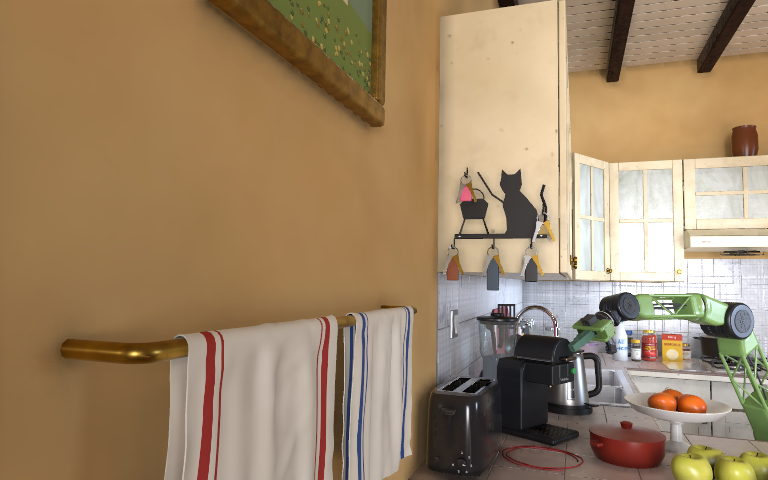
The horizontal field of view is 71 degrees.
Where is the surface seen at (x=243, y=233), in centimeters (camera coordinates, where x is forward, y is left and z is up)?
(64.3, 16.7, 0.8)

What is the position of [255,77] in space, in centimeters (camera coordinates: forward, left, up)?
(67.0, 15.9, 20.1)

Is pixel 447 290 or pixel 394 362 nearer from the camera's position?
pixel 394 362

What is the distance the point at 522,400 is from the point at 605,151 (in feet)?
8.743

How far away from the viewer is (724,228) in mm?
3208

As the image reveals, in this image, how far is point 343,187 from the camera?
921mm

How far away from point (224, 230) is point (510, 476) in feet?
3.306

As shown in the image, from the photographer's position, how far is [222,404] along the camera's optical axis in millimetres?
473

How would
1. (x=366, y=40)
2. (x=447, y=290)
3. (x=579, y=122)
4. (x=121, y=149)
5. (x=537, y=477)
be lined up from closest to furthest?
(x=121, y=149) → (x=366, y=40) → (x=537, y=477) → (x=447, y=290) → (x=579, y=122)

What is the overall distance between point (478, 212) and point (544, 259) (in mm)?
218

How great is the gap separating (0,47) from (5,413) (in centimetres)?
25.2

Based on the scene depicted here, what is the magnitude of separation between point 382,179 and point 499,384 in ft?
2.444

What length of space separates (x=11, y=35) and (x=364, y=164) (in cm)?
67.3

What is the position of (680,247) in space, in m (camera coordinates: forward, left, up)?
(3.277, -1.793, -0.045)

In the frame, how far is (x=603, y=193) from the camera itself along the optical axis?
11.120ft

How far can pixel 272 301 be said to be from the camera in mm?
703

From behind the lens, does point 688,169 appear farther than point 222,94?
Yes

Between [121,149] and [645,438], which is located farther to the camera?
[645,438]

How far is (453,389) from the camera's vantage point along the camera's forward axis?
147.2 centimetres

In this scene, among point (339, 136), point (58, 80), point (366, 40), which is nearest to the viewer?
point (58, 80)

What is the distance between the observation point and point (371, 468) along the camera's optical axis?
32.63 inches

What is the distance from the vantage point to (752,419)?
74.12 inches

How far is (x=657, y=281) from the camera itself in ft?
10.909
